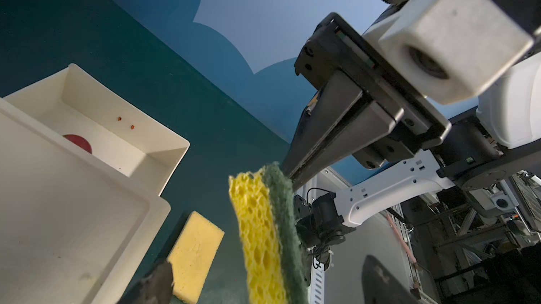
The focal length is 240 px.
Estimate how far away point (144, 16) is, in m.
0.637
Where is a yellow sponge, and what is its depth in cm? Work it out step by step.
Position in the image: (190, 257)
Opposite edges: (171, 249), (210, 265)
Size in the image = √((210 - 171)² + (265 - 249)²) = 42 px
Real size ≈ 6.7 cm
Depth = focal length · real size / size in the image = 240 · 6.7 / 42 = 38.3 cm
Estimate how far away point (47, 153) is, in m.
0.164
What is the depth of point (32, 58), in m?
0.403
